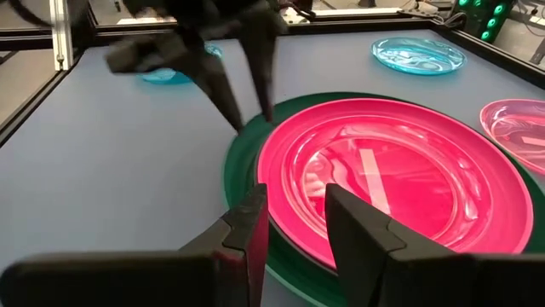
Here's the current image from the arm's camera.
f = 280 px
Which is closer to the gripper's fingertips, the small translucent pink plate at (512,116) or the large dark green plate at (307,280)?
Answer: The large dark green plate
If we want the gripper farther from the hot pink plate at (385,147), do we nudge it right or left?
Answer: Left
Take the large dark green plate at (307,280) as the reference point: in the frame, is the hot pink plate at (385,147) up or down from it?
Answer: Up
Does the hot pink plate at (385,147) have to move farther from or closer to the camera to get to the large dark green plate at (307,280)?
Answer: Closer
